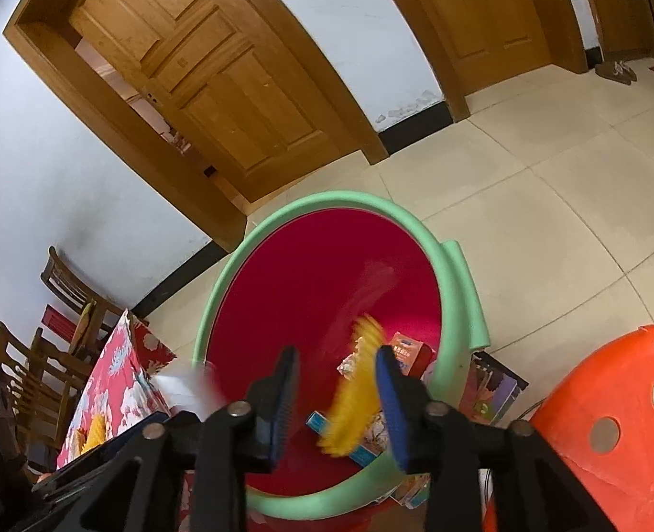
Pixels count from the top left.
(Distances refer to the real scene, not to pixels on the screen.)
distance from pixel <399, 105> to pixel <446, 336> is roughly 121.3 centimeters
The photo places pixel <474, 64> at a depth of 107.4 centimeters.
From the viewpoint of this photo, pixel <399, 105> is 108.3 centimeters away.
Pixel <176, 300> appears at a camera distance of 169.3 centimeters.
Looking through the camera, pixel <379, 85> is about 101.5 centimeters away.
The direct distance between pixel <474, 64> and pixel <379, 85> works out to 59.1 centimeters.
